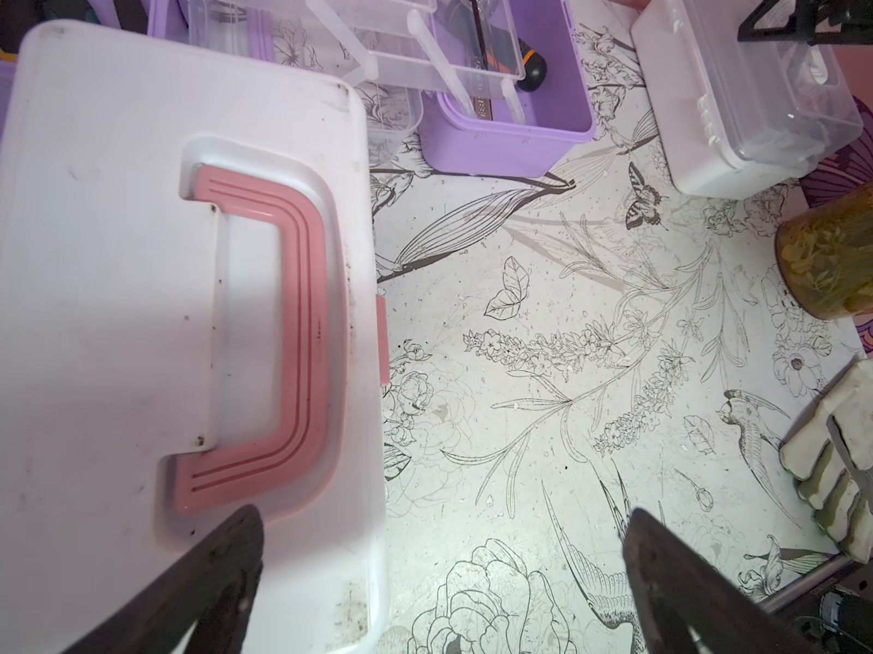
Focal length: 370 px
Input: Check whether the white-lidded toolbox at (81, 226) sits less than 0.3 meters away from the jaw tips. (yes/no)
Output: Yes
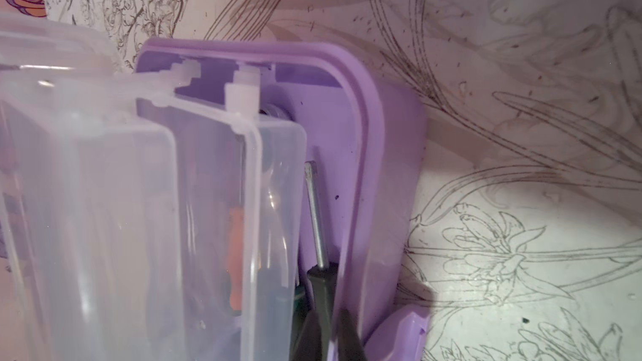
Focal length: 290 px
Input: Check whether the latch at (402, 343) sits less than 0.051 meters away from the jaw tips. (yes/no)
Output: No
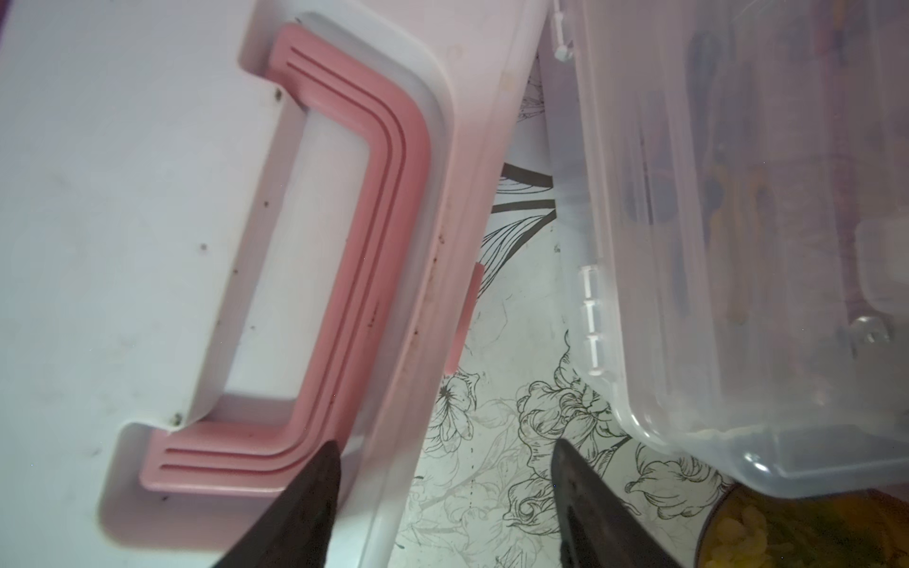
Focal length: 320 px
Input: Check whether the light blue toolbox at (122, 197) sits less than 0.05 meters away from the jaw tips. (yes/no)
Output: No
